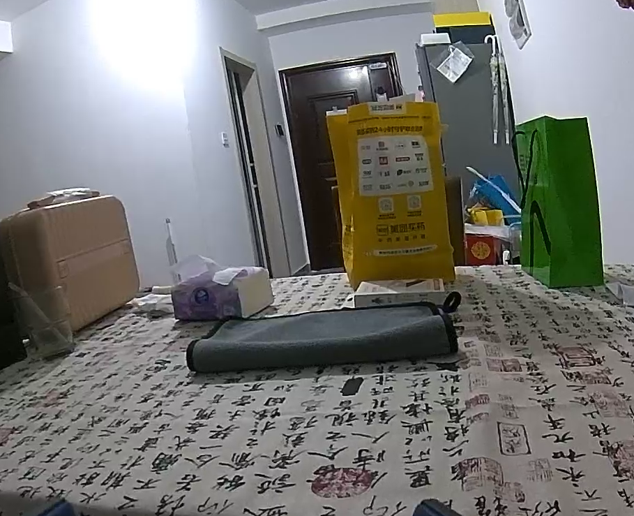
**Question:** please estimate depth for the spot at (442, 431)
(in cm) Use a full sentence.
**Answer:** Relative to the camera, the spot at (442, 431) sits at a depth of 37.1 centimeters.

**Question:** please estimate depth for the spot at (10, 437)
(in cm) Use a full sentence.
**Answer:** Relative to the camera, the spot at (10, 437) sits at a depth of 43.9 centimeters.

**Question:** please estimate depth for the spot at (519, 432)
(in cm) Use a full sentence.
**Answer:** Relative to the camera, the spot at (519, 432) sits at a depth of 35.1 centimeters.

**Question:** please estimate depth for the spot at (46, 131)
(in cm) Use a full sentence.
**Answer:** Relative to the camera, the spot at (46, 131) sits at a depth of 334.0 centimeters.

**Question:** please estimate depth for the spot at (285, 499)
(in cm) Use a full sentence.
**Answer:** Relative to the camera, the spot at (285, 499) sits at a depth of 30.3 centimeters.

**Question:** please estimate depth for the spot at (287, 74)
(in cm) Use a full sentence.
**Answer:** Relative to the camera, the spot at (287, 74) sits at a depth of 514.0 centimeters.

